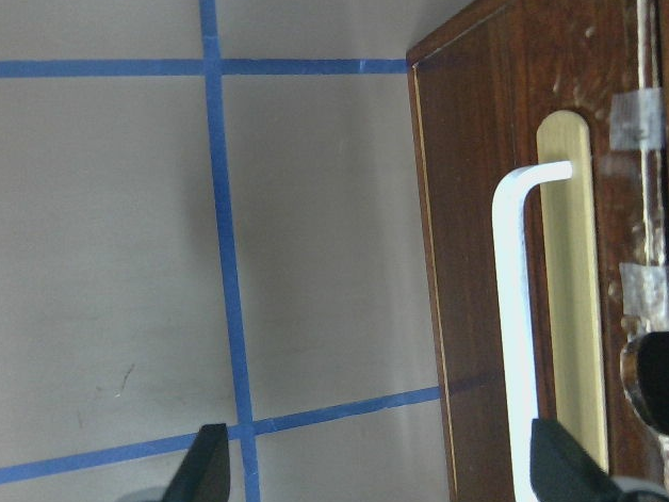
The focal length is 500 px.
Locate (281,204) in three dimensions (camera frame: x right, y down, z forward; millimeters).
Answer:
(-37, -33, 349)

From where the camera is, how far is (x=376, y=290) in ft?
1.229

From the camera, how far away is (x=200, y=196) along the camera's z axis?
335mm

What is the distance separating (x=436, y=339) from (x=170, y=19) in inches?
11.41

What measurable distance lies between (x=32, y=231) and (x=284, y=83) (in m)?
0.187

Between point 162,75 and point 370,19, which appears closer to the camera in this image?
point 162,75

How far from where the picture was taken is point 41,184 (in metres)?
0.311

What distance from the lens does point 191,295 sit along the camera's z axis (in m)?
0.342

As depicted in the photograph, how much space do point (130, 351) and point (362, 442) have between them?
0.608ft

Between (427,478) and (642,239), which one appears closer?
(642,239)

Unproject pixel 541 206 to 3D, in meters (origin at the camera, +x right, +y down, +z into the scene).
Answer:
(0.095, -0.021, 0.228)

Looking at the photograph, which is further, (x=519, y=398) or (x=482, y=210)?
(x=482, y=210)

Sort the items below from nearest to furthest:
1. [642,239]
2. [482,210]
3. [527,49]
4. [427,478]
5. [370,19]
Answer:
[642,239]
[527,49]
[482,210]
[370,19]
[427,478]

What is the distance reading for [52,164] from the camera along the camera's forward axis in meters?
0.312

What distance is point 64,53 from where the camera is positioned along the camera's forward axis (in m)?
0.306

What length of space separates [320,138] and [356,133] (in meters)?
0.027

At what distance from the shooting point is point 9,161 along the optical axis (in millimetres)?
306

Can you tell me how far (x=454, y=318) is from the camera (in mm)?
351

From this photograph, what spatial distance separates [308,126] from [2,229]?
204 millimetres

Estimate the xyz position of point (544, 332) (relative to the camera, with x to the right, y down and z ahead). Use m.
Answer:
(0.101, 0.039, 0.238)

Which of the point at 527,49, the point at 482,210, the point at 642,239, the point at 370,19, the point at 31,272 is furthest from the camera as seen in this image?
the point at 370,19

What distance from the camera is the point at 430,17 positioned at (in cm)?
35.7

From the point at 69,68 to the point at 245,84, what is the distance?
0.106 metres
